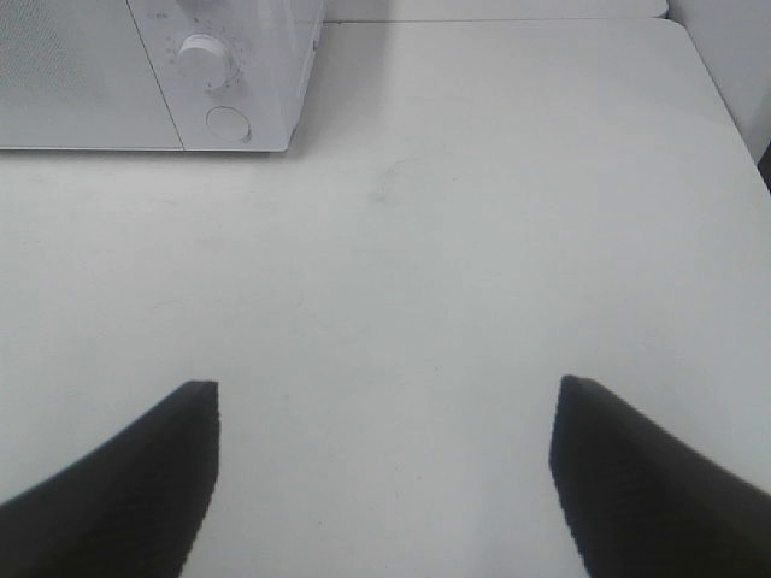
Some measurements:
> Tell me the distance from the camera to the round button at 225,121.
about 49.0 centimetres
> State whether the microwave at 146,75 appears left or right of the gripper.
left
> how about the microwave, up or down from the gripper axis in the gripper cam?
up
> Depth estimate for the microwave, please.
about 46.3 centimetres
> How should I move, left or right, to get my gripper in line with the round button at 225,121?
left
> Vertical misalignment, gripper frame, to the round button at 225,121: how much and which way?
up: 0.7 centimetres
